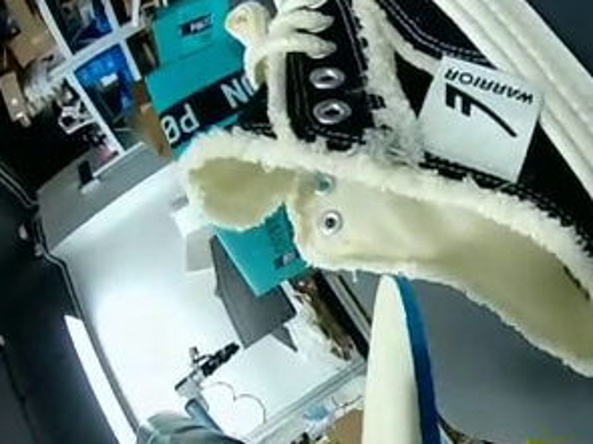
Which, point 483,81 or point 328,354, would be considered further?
point 328,354

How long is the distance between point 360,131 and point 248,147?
33mm

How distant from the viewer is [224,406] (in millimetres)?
2881

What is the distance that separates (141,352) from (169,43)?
2579mm

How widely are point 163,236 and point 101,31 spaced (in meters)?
1.871

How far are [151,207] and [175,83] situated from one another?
337.9cm

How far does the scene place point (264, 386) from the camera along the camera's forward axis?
9.686 ft

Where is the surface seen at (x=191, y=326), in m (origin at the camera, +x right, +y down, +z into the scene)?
(-0.890, 0.811, 3.349)

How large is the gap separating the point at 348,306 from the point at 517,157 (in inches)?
51.05

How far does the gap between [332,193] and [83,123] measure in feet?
10.810

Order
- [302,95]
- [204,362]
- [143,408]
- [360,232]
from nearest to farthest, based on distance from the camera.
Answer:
1. [302,95]
2. [360,232]
3. [204,362]
4. [143,408]

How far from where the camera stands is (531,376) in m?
0.255

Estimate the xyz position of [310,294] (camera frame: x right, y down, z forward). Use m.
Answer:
(0.045, 0.241, 1.408)

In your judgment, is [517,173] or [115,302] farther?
[115,302]

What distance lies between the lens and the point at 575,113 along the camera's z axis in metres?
0.107

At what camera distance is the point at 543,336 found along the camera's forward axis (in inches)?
5.36

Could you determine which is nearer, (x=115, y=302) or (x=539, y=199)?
(x=539, y=199)

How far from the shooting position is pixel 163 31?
1.490 meters

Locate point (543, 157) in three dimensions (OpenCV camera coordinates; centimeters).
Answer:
(7.1, -2.1, 10.8)

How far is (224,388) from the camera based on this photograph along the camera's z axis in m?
2.921

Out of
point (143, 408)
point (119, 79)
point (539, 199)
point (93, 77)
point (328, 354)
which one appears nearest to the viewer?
point (539, 199)

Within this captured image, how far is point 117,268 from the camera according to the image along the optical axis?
350.5 cm

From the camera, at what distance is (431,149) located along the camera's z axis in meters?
0.115
